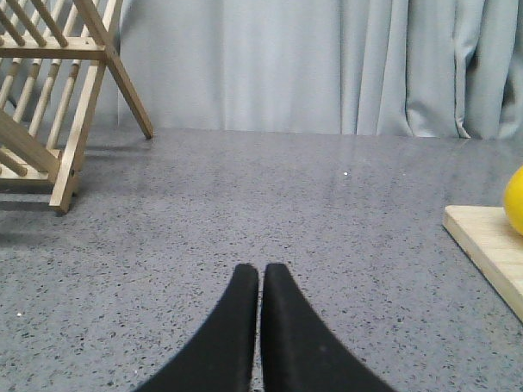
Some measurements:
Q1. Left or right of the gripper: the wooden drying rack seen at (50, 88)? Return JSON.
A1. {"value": "left"}

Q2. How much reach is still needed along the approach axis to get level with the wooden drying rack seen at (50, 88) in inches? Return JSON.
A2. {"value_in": 15}

